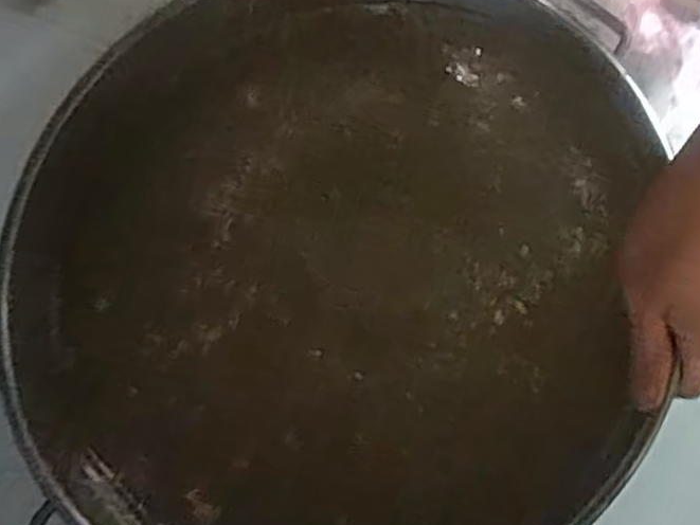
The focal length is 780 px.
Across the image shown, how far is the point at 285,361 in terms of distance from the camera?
0.51m

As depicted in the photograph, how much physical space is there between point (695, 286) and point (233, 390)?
0.938ft

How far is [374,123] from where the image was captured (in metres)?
0.53

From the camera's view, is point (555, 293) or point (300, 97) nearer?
point (555, 293)

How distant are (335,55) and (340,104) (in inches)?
1.50

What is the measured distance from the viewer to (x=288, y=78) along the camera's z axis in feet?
1.81

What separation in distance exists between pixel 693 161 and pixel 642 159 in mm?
98

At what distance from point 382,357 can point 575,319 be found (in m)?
0.12

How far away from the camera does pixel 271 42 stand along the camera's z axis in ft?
1.86

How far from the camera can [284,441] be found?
19.87 inches

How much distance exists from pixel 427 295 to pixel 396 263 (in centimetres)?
3.0

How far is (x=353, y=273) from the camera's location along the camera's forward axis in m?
0.52

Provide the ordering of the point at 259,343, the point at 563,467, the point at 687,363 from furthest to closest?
1. the point at 259,343
2. the point at 563,467
3. the point at 687,363

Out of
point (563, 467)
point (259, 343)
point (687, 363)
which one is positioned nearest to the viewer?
point (687, 363)

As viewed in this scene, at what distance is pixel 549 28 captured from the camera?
1.707ft

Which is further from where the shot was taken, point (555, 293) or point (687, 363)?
point (555, 293)

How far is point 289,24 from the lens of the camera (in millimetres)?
565

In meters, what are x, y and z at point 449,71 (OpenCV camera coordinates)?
(0.069, -0.133, 0.531)

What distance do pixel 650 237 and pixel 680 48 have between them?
0.54 metres

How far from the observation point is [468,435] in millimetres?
480

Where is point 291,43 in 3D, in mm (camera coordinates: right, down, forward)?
(-40, -156, 562)

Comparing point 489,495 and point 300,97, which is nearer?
point 489,495

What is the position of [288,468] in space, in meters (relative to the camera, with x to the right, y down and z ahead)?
(-0.034, 0.124, 0.501)
